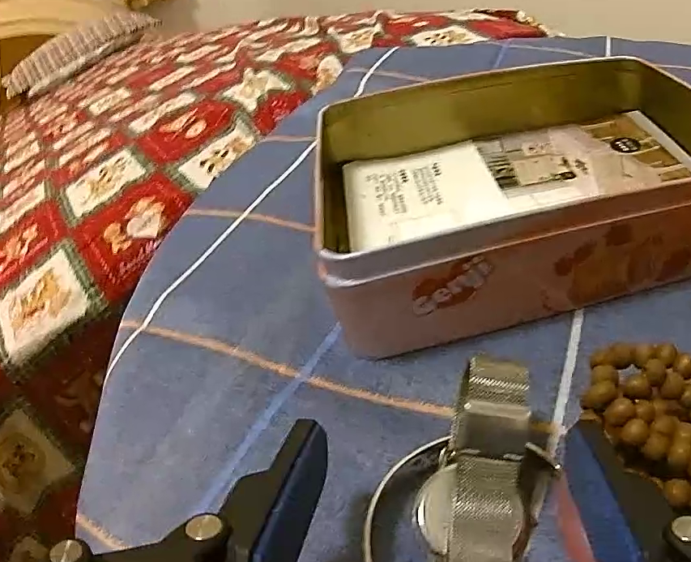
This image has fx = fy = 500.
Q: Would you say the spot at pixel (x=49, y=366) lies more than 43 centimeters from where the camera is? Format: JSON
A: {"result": false}
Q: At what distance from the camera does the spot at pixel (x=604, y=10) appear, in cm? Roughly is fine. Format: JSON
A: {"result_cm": 115}
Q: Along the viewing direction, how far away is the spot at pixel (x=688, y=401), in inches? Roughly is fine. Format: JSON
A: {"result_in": 4}
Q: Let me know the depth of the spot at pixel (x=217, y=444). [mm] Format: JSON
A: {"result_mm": 161}
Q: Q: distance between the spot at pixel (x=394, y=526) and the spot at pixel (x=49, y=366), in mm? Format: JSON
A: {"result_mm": 286}
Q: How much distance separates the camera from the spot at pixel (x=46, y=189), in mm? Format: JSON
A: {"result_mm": 444}
